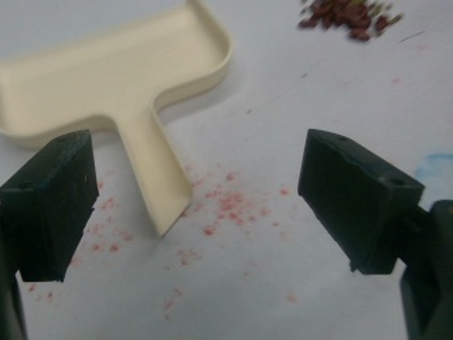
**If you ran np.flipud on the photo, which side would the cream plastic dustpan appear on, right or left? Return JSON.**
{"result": "left"}

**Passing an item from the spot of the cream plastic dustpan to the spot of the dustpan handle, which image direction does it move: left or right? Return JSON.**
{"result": "right"}

